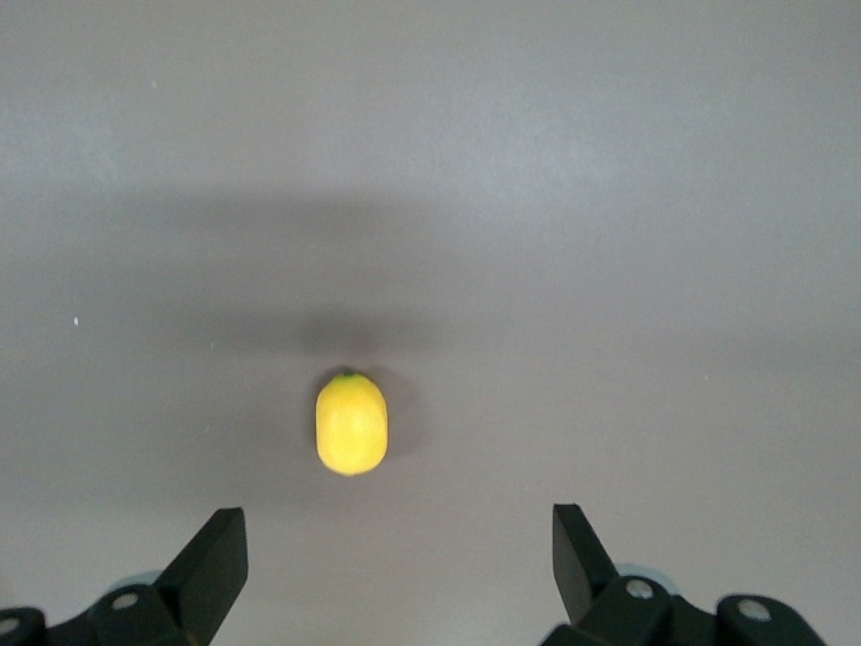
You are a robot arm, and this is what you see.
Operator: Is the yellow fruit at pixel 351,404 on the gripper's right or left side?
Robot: Left.
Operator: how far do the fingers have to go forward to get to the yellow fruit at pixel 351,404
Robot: 24.8 centimeters.
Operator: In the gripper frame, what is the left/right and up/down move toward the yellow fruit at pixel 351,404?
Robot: Left by 5.2 centimeters; down by 3.2 centimeters.
